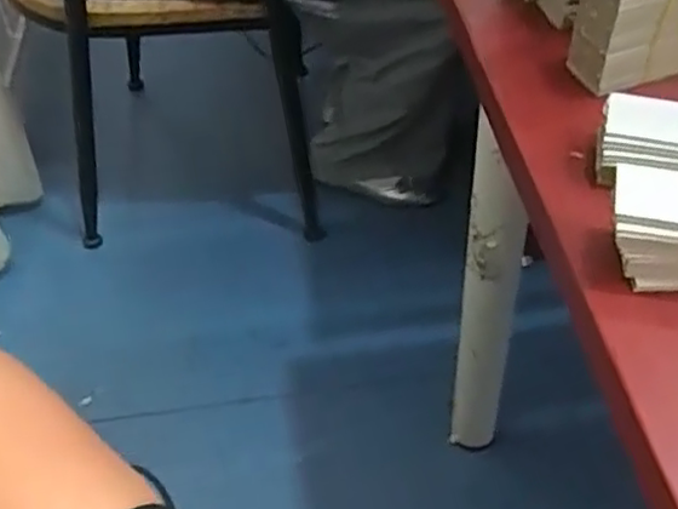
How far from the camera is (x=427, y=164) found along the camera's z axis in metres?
1.418

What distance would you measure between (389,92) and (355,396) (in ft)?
1.642

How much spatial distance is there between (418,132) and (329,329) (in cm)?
37.9

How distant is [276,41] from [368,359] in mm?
729

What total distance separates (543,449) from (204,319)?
57.9cm

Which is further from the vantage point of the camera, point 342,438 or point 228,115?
point 228,115

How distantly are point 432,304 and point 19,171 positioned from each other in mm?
777

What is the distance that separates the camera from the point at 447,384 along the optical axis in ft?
3.847

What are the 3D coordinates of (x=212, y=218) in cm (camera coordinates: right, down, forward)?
(-22.7, -6.4, 141.3)

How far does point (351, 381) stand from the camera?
1.213 m

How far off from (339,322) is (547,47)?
0.850 m

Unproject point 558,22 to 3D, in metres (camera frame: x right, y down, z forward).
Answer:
(0.135, -0.142, 0.467)

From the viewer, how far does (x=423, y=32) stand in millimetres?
1170

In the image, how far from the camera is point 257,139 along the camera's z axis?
6.253ft

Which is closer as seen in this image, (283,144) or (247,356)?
(247,356)

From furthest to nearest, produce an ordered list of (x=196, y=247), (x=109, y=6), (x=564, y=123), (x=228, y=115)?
(x=228, y=115) > (x=196, y=247) > (x=109, y=6) > (x=564, y=123)

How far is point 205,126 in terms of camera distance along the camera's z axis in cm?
187.0

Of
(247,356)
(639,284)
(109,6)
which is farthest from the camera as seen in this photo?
(247,356)

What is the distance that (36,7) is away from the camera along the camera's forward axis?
1.158m

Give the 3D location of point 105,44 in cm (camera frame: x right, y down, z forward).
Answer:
(-47.7, -43.1, 162.1)

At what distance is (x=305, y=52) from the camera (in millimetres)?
1636

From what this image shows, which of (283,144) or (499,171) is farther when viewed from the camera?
(283,144)

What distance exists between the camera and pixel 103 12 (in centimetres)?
113.3
